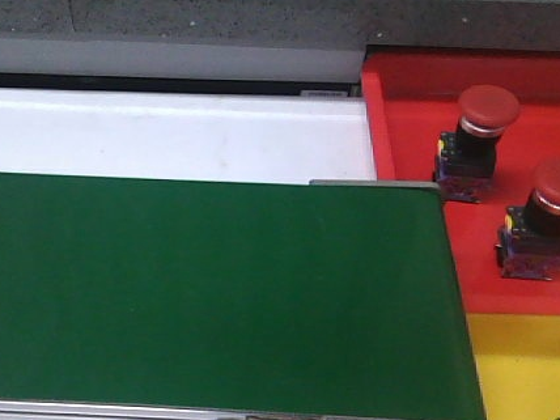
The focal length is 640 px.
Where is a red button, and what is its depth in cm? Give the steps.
Location: (488, 106)
Endpoints: (461, 106), (518, 106)
Apparent size = 518 − 461 = 57 px
Physical size ≈ 3.4 cm
Depth = focal length × physical size / apparent size = 640 × 3.4 / 57 = 38.2 cm
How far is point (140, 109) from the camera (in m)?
0.533
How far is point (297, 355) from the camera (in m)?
0.313
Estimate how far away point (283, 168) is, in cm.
49.2
